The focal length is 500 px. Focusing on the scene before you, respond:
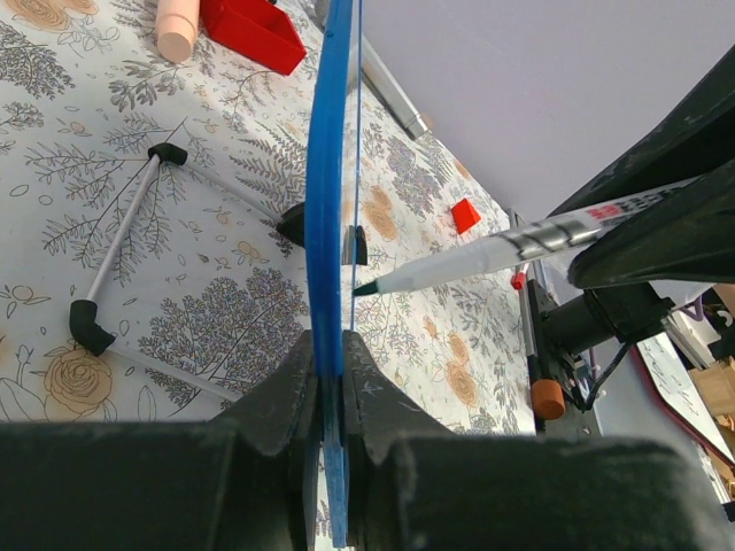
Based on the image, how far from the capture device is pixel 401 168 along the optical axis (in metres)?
0.61

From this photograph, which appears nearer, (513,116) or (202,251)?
(202,251)

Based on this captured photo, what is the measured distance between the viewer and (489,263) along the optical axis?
5.20 inches

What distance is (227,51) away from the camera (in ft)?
1.48

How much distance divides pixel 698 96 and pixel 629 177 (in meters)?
0.03

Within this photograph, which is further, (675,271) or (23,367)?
(23,367)

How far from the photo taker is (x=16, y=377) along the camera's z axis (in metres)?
0.18

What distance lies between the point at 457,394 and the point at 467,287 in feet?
0.56

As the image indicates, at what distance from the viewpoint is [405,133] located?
2.301 feet

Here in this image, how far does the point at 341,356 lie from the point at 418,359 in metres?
0.30

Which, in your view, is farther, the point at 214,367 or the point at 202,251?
the point at 202,251

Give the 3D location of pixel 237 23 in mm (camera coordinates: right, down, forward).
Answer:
(-118, -227, 438)

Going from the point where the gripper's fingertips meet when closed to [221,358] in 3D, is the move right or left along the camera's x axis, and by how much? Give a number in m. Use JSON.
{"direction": "left", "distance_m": 0.066}

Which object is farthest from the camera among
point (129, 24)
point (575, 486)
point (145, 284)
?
point (129, 24)

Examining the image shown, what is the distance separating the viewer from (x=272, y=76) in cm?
48.9

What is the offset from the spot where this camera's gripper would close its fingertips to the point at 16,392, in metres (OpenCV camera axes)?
(-0.121, 0.024, 0.028)

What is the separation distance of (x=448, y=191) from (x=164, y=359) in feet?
1.75

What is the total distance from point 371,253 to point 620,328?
1.071 ft

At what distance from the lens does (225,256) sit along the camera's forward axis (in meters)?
0.30

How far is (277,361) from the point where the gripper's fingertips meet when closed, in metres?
0.14

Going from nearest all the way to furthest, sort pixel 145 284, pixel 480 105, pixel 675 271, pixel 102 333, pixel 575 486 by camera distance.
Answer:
pixel 575 486 → pixel 675 271 → pixel 102 333 → pixel 145 284 → pixel 480 105

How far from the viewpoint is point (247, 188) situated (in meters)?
0.35

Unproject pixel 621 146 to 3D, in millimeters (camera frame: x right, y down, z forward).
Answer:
(406, -207, 814)

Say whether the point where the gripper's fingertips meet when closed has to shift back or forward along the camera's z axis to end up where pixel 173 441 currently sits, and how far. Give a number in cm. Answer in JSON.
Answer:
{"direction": "back", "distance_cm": 11.6}

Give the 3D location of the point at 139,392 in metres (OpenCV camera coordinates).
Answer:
(-0.101, 0.052, 0.212)

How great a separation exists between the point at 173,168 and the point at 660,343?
1138 millimetres

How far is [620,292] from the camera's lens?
568 mm
